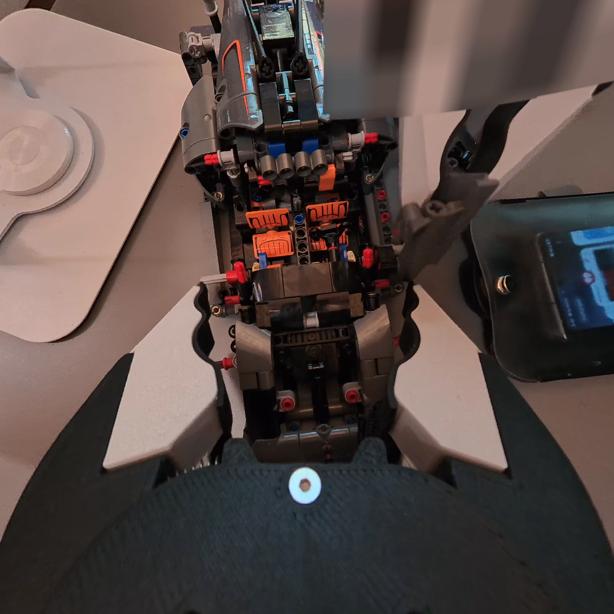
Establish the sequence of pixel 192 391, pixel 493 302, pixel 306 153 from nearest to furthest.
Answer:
pixel 192 391, pixel 306 153, pixel 493 302

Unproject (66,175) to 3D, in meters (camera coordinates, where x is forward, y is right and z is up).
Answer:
(0.174, -0.162, 0.089)

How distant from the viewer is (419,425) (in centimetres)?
6.3

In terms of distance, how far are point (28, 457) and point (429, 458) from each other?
0.741 feet

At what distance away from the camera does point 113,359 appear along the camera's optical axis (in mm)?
164

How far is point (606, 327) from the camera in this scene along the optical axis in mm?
149

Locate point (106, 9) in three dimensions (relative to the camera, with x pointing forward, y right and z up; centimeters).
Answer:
(20.2, -15.7, 23.3)

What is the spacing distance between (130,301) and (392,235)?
0.168m

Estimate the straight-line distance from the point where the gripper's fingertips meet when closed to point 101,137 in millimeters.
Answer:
182

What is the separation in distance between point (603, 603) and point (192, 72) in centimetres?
25.6

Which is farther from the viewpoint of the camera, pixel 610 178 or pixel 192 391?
pixel 610 178

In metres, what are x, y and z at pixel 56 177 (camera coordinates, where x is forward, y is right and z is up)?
(0.172, -0.167, 0.086)

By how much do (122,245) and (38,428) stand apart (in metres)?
0.124

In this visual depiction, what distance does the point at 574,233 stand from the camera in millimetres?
156

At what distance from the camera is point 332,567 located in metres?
0.040

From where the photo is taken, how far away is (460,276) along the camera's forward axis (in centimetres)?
17.0

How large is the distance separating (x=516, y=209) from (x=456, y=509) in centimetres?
18.4

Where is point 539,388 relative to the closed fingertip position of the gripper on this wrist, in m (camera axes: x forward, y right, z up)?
(0.008, 0.144, -0.066)

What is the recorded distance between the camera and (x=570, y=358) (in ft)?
0.488

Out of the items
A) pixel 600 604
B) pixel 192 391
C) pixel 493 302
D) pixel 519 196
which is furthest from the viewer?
pixel 519 196

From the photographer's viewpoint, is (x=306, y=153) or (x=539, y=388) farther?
(x=539, y=388)

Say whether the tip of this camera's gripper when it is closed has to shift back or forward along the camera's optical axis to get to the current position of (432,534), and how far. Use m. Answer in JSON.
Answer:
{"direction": "back", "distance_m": 0.108}

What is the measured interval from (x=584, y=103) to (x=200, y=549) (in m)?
0.163

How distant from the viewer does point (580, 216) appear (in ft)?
0.524

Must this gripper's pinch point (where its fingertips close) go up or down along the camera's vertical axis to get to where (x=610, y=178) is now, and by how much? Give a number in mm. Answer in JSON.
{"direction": "up", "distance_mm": 73}

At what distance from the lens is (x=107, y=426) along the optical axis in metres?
0.064
